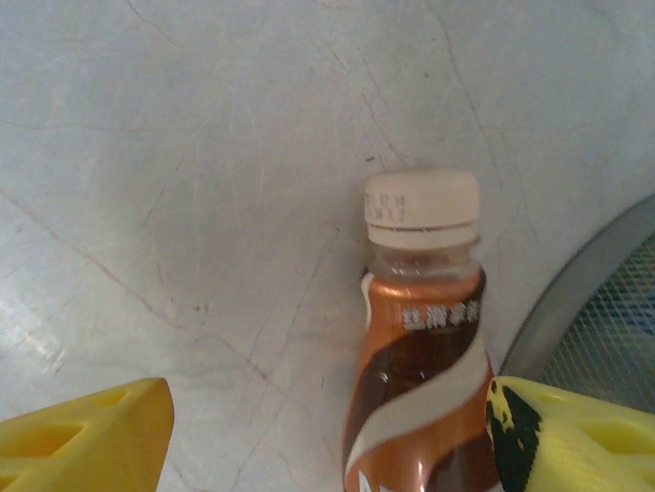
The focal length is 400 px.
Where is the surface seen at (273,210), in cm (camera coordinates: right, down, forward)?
(-1.5, -1.1, 12.1)

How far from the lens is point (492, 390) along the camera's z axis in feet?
0.295

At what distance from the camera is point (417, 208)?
107 mm

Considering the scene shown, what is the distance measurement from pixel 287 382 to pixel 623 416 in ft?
0.335

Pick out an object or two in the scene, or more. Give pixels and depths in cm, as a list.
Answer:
- bin (604, 309): 15.6 cm
- brown bottle (420, 350): 11.0 cm
- table (206, 154): 10.9 cm

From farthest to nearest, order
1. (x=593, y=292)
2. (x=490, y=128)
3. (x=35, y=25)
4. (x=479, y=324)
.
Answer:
(x=593, y=292)
(x=490, y=128)
(x=479, y=324)
(x=35, y=25)

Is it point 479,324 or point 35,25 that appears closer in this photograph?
point 35,25

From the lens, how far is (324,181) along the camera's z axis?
0.124m

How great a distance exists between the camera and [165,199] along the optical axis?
4.32 inches

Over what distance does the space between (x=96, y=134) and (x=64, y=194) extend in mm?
17

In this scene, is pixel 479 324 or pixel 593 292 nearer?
pixel 479 324

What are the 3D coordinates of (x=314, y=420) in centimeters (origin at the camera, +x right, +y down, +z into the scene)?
(-0.3, 6.8, 15.6)

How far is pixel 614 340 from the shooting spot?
0.148 meters

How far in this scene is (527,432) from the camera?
0.076 meters

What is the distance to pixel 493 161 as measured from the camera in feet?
0.467

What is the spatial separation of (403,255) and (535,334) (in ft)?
0.345

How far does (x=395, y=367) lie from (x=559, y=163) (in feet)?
0.344

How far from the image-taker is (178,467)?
142mm
